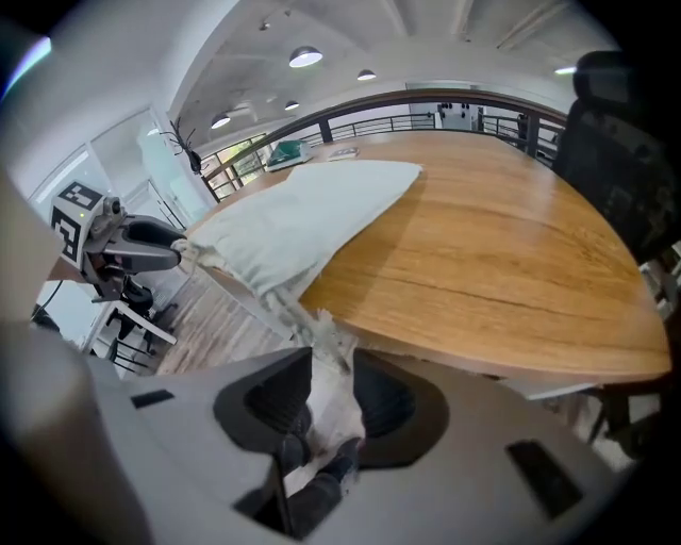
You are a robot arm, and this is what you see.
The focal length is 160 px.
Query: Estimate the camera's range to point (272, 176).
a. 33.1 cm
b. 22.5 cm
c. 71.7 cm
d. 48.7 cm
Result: d
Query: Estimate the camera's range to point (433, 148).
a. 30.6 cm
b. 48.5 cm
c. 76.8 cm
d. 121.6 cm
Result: a
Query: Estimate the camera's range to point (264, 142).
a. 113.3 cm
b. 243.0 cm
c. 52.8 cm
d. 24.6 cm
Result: a
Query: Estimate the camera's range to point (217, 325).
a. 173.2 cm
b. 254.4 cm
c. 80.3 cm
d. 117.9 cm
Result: d
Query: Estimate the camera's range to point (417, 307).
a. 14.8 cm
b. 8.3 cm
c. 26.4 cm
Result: b
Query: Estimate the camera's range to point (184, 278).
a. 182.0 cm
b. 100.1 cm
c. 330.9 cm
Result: a
